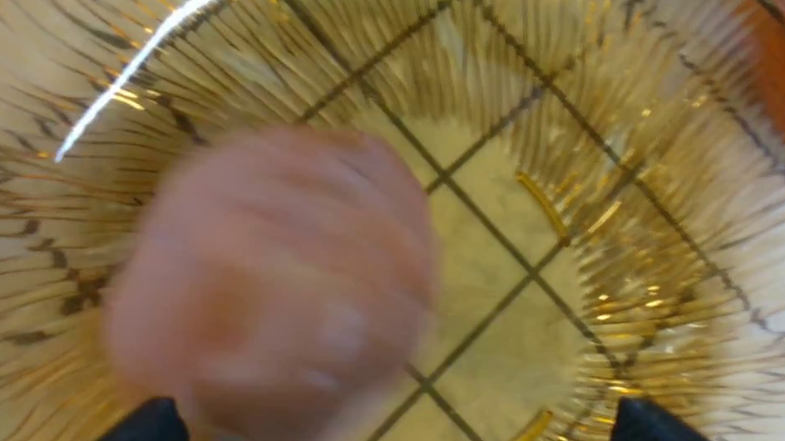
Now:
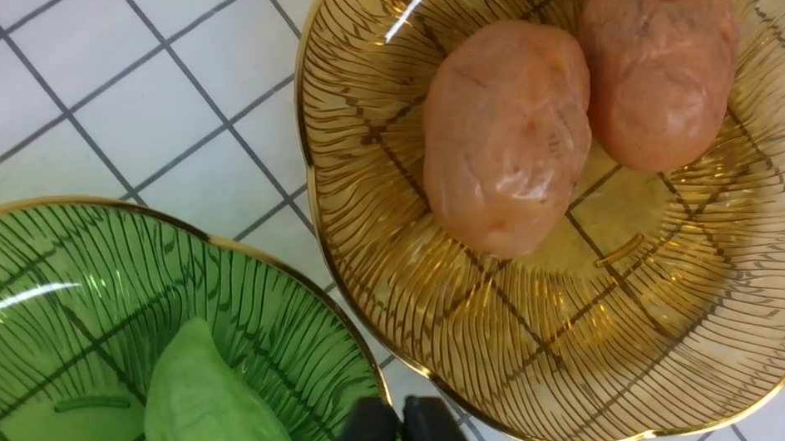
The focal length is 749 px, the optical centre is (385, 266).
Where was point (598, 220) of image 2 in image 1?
[478, 394]
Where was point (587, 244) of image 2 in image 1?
[464, 436]
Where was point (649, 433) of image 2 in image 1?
out of view
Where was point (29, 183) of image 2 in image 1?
out of view
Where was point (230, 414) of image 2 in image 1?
out of view
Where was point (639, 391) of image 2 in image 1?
out of view
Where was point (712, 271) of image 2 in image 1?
out of view
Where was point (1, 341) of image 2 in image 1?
out of view
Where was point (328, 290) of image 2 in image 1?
out of view
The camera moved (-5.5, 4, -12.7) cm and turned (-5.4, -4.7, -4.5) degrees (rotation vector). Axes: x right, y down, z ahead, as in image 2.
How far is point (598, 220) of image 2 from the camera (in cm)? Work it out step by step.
Same point in image 1: (478, 394)
Lens distortion: small
Without the rotation = (478, 394) rotated by (5.4, 4.7, 4.5) degrees = (532, 333)
Shift in y = 333 - 220 = 113 px
Pixels from centre = 333 - 266 = 67 px
Depth = (focal length * move down - pixels from centre * move ahead) / shift = (749 * 4 - 67 * (-12.7)) / 113 = (2996 - (-850.9)) / 113 = 3846.9 / 113 = 34.0 cm
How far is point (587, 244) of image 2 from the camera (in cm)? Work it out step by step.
Same point in image 1: (464, 436)
Lens distortion: small
Without the rotation = (464, 436) rotated by (5.4, 4.7, 4.5) degrees = (514, 373)
Shift in y = 373 - 244 = 129 px
Pixels from centre = 373 - 266 = 107 px
Depth = (focal length * move down - pixels from centre * move ahead) / shift = (749 * 4 - 107 * (-12.7)) / 129 = (2996 - (-1358.9)) / 129 = 4354.9 / 129 = 33.8 cm
